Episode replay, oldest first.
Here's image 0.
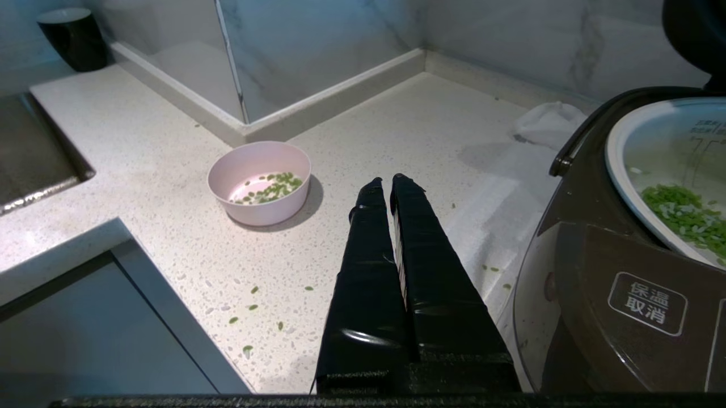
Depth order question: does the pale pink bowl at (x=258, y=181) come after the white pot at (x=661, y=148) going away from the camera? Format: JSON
{"result": true}

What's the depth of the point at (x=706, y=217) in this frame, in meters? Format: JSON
{"result_m": 0.284}

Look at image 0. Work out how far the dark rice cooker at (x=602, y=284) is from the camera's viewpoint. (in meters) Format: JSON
{"result_m": 0.135}

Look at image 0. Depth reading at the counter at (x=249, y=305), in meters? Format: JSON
{"result_m": 0.345}

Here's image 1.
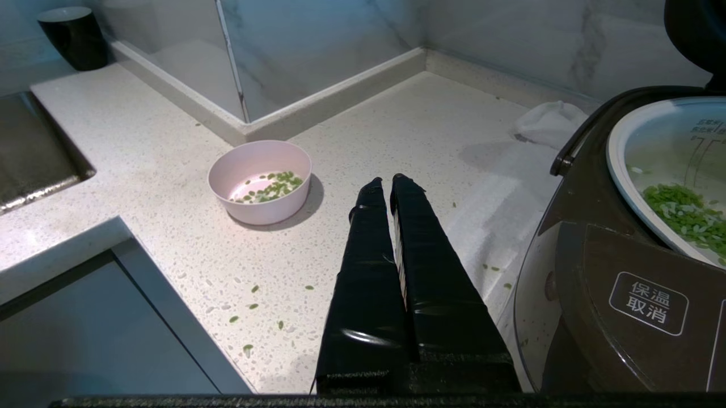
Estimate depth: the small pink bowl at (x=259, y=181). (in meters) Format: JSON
{"result_m": 0.470}

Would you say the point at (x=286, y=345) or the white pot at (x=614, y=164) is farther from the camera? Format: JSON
{"result": "point at (x=286, y=345)"}

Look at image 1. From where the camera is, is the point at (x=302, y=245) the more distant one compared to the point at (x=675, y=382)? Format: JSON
{"result": true}

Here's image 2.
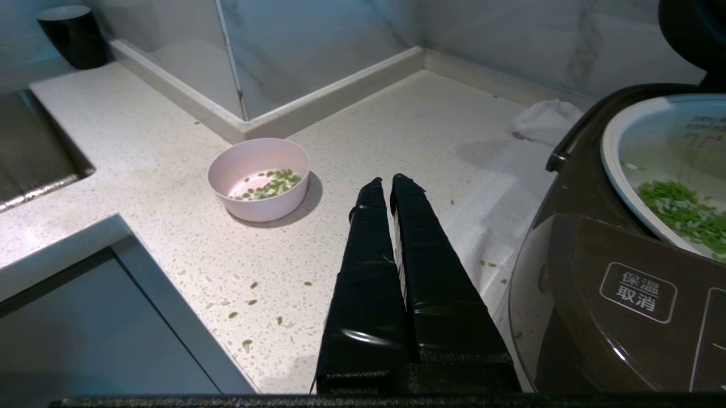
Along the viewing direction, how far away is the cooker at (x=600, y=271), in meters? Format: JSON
{"result_m": 0.137}

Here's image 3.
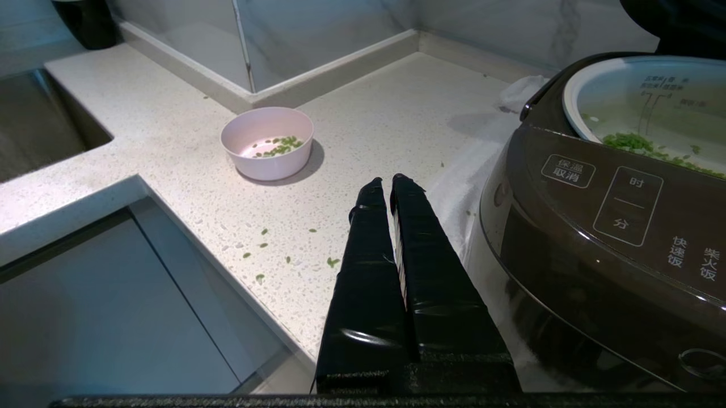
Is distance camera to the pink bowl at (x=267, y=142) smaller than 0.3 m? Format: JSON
{"result": false}

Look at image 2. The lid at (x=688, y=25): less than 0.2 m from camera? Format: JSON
{"result": false}

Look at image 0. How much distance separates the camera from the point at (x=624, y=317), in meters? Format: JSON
{"result_m": 0.125}

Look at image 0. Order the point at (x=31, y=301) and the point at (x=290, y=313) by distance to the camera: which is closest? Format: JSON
{"result": "point at (x=290, y=313)"}

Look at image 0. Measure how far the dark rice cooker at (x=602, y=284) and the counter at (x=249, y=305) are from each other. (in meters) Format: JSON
{"result_m": 0.294}

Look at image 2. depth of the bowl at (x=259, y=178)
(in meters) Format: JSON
{"result_m": 0.473}

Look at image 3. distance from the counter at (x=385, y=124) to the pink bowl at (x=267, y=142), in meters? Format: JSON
{"result_m": 0.180}

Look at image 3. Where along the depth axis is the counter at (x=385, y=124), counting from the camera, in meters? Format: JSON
{"result_m": 0.559}

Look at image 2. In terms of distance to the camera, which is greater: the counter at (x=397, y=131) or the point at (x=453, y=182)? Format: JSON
{"result": "counter at (x=397, y=131)"}

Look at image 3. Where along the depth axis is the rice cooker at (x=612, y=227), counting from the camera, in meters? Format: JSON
{"result_m": 0.152}

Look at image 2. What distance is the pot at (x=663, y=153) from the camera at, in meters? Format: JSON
{"result_m": 0.299}

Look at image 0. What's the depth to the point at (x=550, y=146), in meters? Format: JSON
{"result_m": 0.508}

